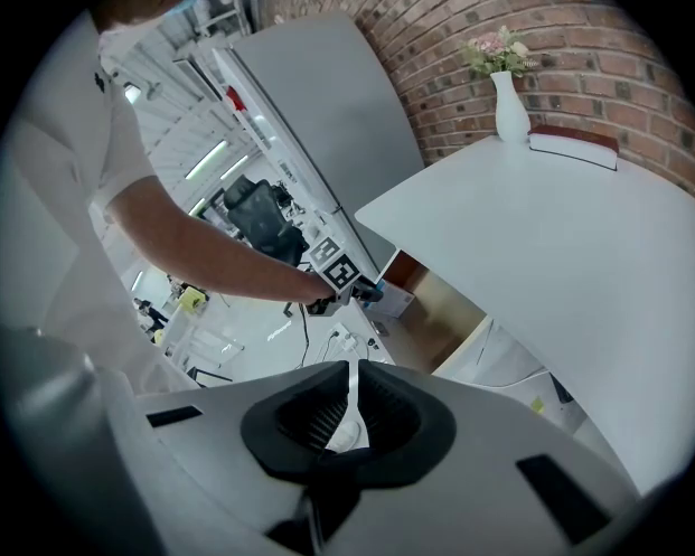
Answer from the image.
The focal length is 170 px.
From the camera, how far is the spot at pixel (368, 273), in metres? 0.991 metres
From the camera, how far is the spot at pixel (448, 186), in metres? 0.312 metres
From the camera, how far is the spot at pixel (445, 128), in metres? 0.544 metres
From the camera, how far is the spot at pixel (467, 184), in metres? 0.283 metres
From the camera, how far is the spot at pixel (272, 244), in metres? 1.522 metres
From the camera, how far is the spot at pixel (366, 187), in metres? 0.734 metres
